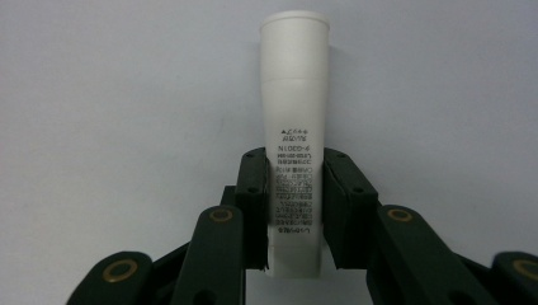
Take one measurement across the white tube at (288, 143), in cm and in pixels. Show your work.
Actual size ~ 1.6 cm
Opposite edges: (265, 143), (322, 143)
Apparent size = 322 - 265 = 57 px
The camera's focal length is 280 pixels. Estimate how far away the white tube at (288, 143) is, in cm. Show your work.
Distance from the camera = focal length * actual size / apparent size = 280 * 1.6 / 57 = 7.9 cm
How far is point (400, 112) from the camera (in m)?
0.107
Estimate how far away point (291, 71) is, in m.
0.074
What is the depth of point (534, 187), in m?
0.102
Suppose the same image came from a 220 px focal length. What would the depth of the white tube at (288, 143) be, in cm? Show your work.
Distance from the camera = focal length * actual size / apparent size = 220 * 1.6 / 57 = 6.2 cm
